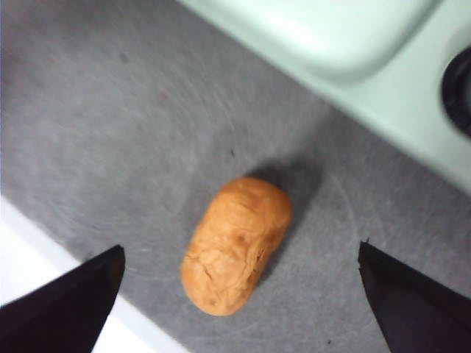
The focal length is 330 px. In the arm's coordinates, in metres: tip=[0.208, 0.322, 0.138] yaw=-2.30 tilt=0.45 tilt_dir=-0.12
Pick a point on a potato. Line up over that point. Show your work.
Potato: at (235, 254)
Spot straight below the gripper: (273, 227)
Gap right in the picture ≈ -0.020 m
Gap up in the picture ≈ -0.015 m
Picture right, in the arm's axes = (cos(yaw), sin(yaw)) = (cos(-2.30), sin(-2.30)) = (-0.666, -0.746)
Picture up, in the arm's axes = (-sin(yaw), cos(yaw)) = (0.746, -0.666)
Move = gap right × picture right + gap up × picture up = -0.020 × (-0.666, -0.746) + (-0.015) × (0.746, -0.666) = (0.002, 0.025) m
Goal = tip + move = (0.208, 0.322) + (0.002, 0.025) = (0.210, 0.347) m
Length of the move = √(0.002² + 0.025²) = 0.025 m
Lined up before the move (within 0.02 m)? 0.025 ≥ 0.02, so no
